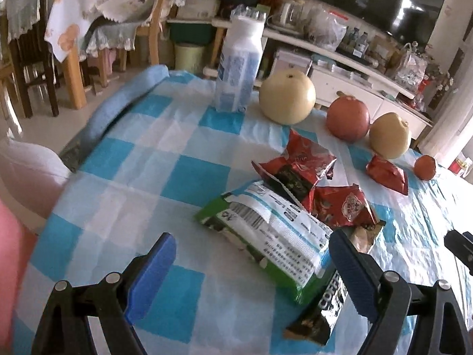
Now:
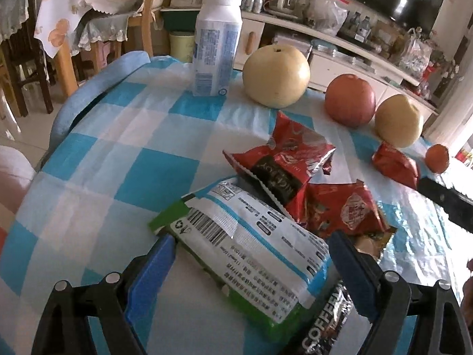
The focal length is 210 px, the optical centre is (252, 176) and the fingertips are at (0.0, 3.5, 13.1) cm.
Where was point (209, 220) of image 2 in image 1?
[250, 210]
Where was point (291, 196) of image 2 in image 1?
[305, 195]
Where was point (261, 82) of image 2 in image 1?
[275, 103]
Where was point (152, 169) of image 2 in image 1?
[191, 173]
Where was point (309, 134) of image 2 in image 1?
[316, 147]
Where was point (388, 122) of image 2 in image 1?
[381, 137]
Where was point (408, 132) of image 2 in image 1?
[397, 146]
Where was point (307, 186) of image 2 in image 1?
[315, 188]
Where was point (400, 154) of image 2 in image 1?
[390, 164]
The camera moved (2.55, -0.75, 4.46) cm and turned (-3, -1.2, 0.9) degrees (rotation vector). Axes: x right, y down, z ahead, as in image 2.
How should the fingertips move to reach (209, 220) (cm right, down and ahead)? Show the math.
Match in image 1: (250, 210)
Lens distortion: small
With the camera's turn undone = (250, 210) rotated by (3, 1.2, -0.9) degrees = (255, 199)
Parallax in x = 255 − 209 = 46 px
Pixels from centre = 255 − 252 = 3 px
Depth = (focal length × move right − pixels from centre × move ahead) / parallax = (210 × 2.55 − 3 × 4.46) / 46 = (535.5 − 13.38) / 46 = 522.12 / 46 = 11.4 cm
Right of the camera = (x − centre x) × depth / focal length = (209 − 252) × 11.4 / 210 = -2.3 cm
Down from the camera = (y − centre y) × depth / focal length = (220 − 176) × 11.4 / 210 = 2.4 cm
Offset = (right, down, depth) − fingertips = (-2.3, 2.4, 11.4) − (0.0, 3.5, 13.1) = (-2.3, -1.1, -1.7) cm
Would the fingertips close on that exact spot? maybe
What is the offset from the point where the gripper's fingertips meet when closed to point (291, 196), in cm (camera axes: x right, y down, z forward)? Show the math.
Match in image 1: (305, 195)
Lens distortion: small
With the camera's turn undone = (305, 195) rotated by (3, 1.2, -0.9) degrees = (310, 183)
Parallax in x = 310 − 291 = 19 px
Pixels from centre = 310 − 252 = 58 px
Depth = (focal length × move right − pixels from centre × move ahead) / parallax = (210 × 2.55 − 58 × 4.46) / 19 = (535.5 − 258.68) / 19 = 276.82 / 19 = 14.6 cm
Right of the camera = (x − centre x) × depth / focal length = (291 − 252) × 14.6 / 210 = 2.7 cm
Down from the camera = (y − centre y) × depth / focal length = (196 − 176) × 14.6 / 210 = 1.4 cm
Offset = (right, down, depth) − fingertips = (2.7, 1.4, 14.6) − (0.0, 3.5, 13.1) = (2.7, -2.1, 1.5) cm
Would the fingertips close on that exact spot? no
